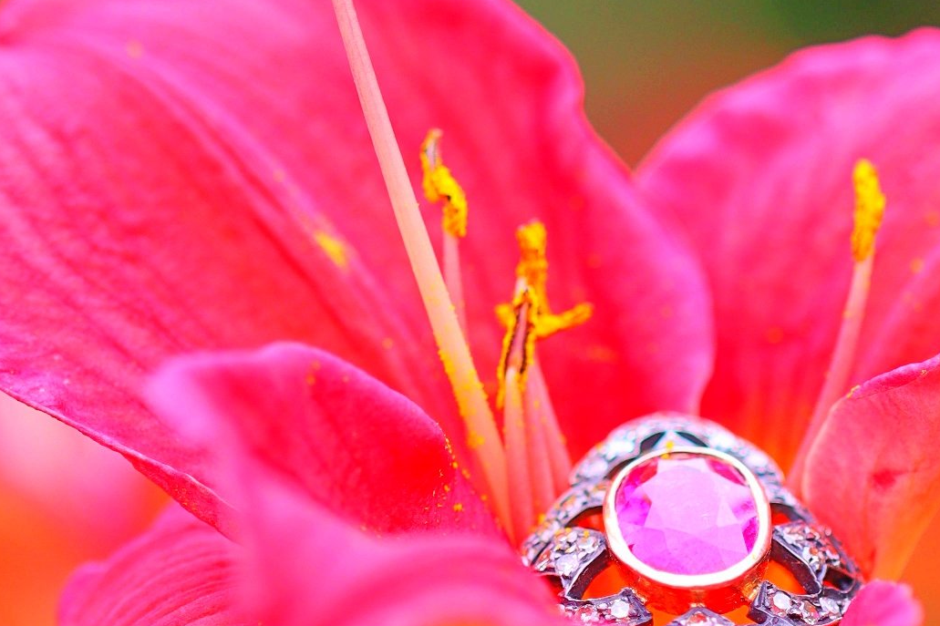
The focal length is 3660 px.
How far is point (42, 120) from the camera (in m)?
0.239
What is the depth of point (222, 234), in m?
0.240
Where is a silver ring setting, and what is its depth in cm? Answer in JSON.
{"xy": [691, 546], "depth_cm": 22.3}
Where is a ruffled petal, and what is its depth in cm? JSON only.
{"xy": [260, 179], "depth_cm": 24.1}
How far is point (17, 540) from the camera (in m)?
0.302
